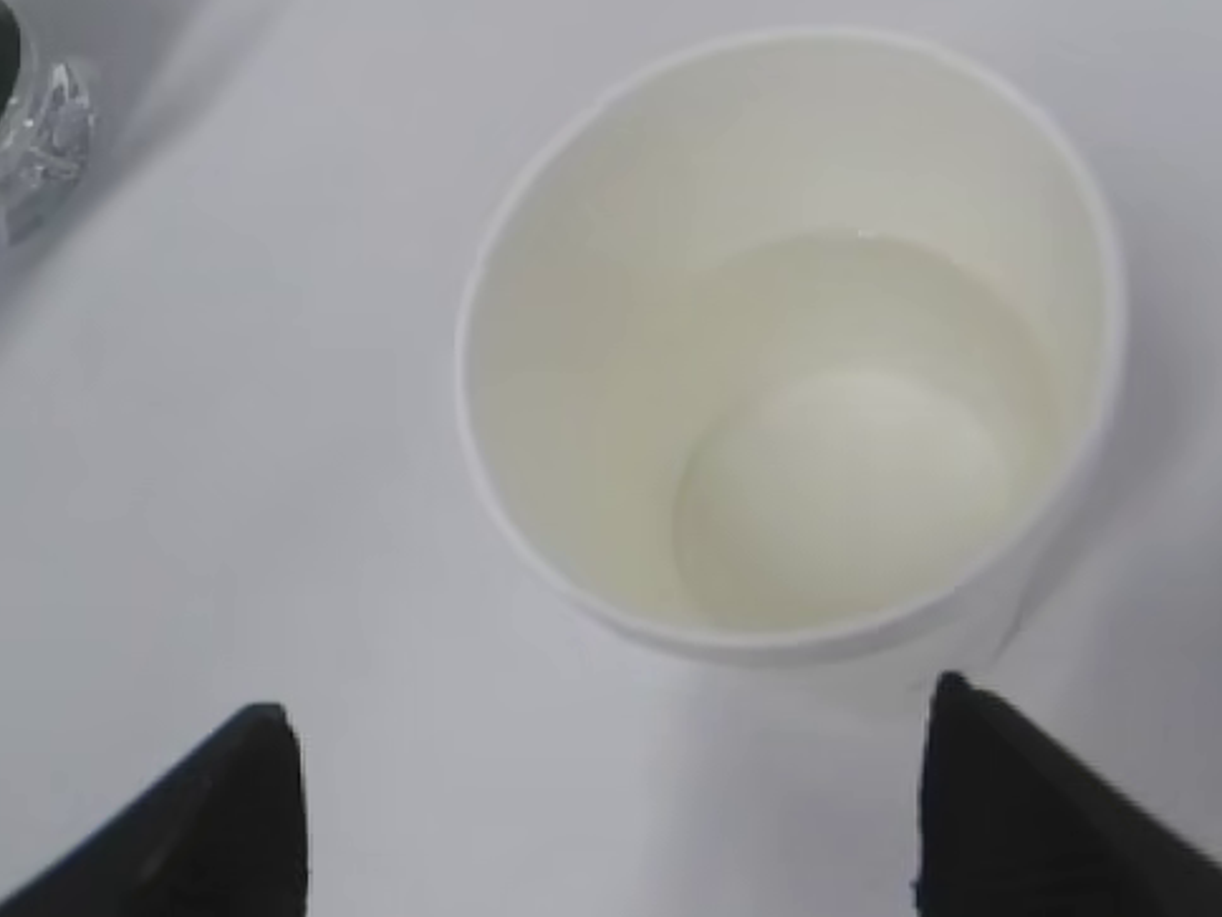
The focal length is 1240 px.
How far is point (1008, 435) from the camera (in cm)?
21.5
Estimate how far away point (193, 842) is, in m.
0.092
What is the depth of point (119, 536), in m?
0.266
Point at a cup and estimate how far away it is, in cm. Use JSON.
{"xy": [836, 461], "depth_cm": 22.7}
